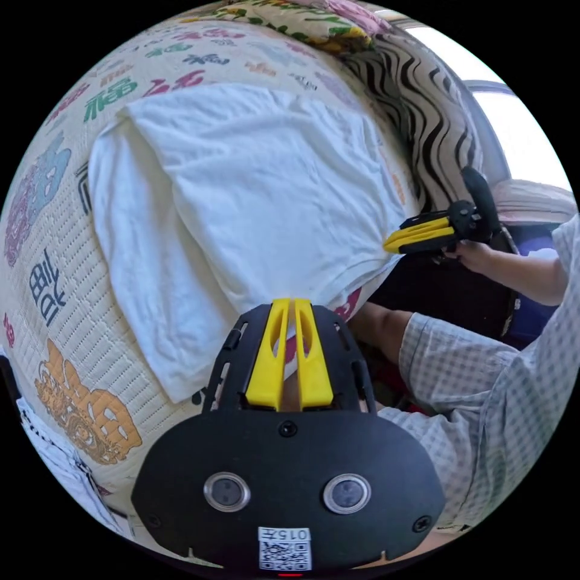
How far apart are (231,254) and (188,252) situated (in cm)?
4.9

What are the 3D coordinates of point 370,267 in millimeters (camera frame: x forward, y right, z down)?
(300, 145, -54)

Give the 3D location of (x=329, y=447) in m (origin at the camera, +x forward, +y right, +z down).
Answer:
(0.040, 0.011, 0.047)

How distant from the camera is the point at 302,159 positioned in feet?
0.704

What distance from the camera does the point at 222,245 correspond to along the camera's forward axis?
161 millimetres

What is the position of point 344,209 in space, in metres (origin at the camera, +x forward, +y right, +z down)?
(0.267, 0.088, -0.150)

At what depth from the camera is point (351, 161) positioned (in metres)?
0.270

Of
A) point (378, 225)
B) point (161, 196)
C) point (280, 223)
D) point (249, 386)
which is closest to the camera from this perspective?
point (249, 386)

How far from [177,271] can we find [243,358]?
0.446 ft

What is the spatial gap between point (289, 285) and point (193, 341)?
5.13 inches

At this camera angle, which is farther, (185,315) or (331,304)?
(331,304)

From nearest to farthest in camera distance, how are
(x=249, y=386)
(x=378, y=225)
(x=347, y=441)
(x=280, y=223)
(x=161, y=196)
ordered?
(x=347, y=441) < (x=249, y=386) < (x=161, y=196) < (x=280, y=223) < (x=378, y=225)

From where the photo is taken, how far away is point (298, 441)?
0.137ft

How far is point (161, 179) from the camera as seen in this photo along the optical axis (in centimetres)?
12.5

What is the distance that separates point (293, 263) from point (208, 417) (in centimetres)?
19.3

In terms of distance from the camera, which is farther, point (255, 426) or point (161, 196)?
point (161, 196)

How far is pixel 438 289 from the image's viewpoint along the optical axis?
1.830 feet

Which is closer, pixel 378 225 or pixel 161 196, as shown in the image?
pixel 161 196

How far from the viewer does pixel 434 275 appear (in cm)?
57.4

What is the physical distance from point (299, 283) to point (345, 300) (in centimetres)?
9.4

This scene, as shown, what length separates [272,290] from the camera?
20.0cm

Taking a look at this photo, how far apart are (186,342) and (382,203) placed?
0.446 meters

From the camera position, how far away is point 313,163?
225 mm
